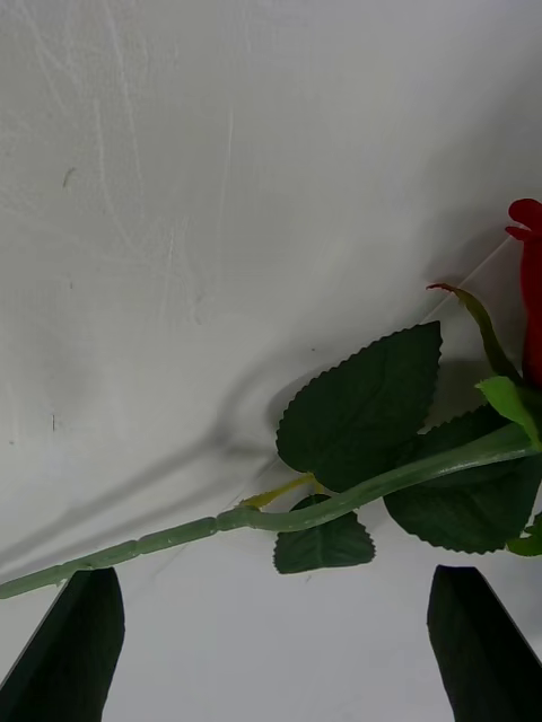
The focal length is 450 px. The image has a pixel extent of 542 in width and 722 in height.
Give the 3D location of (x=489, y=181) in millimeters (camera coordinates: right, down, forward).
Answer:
(51, -41, 100)

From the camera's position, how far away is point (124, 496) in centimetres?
15.0

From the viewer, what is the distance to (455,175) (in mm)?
99

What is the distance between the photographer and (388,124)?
0.093 meters

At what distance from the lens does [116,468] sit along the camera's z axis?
14.2 centimetres

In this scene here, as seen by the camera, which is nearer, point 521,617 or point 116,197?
point 116,197

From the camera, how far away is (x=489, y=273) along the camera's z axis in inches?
4.44

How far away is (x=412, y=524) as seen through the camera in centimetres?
12.6

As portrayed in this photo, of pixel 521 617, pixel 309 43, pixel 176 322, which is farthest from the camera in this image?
pixel 521 617

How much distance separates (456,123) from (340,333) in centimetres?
5.4

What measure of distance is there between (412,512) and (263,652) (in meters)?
0.142

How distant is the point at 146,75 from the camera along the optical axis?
8.6cm

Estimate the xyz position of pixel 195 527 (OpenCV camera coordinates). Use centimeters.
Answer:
(-2.4, 5.8, 15.5)

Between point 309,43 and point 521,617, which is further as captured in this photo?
point 521,617

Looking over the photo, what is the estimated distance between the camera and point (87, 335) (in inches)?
4.56

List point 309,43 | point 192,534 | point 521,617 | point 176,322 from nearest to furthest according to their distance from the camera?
point 309,43 < point 176,322 < point 192,534 < point 521,617

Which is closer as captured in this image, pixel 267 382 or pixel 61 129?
pixel 61 129

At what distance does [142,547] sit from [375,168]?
14.3 centimetres

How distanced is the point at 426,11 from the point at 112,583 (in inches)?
5.51

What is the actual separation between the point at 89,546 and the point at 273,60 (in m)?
0.163

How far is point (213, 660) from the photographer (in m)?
0.218

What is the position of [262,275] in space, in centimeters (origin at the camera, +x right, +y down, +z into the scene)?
(-0.1, -2.1, 11.0)

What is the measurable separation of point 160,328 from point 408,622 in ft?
0.612
